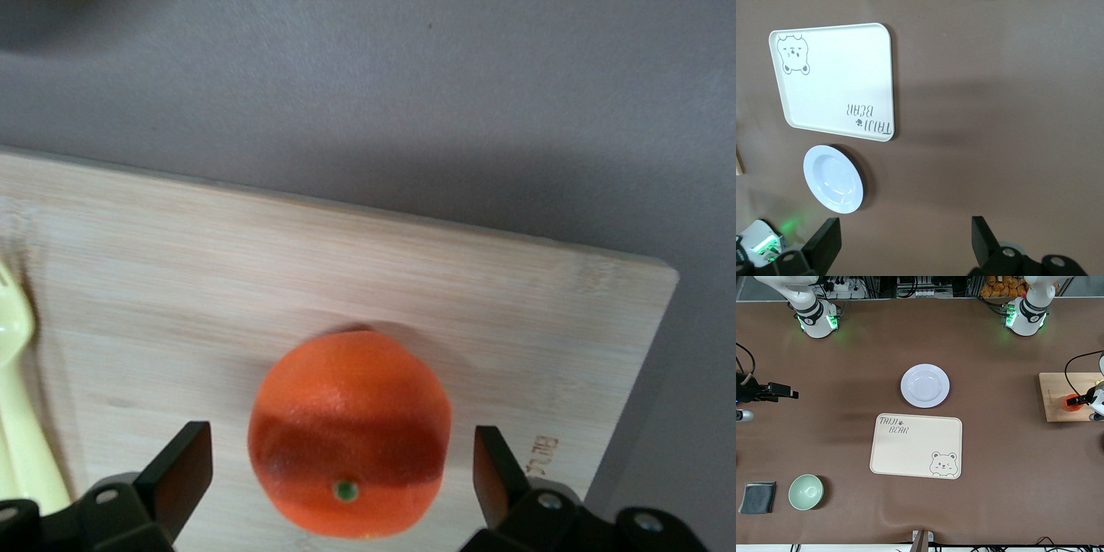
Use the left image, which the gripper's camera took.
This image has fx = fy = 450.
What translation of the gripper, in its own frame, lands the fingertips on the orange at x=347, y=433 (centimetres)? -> right: 0.3 cm, up: 1.5 cm, back: 2.0 cm
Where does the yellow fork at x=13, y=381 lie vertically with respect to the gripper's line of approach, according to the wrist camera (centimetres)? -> up: 1.3 cm
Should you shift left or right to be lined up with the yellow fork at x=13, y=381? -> left
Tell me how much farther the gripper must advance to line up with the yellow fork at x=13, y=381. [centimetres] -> approximately 3.8 cm
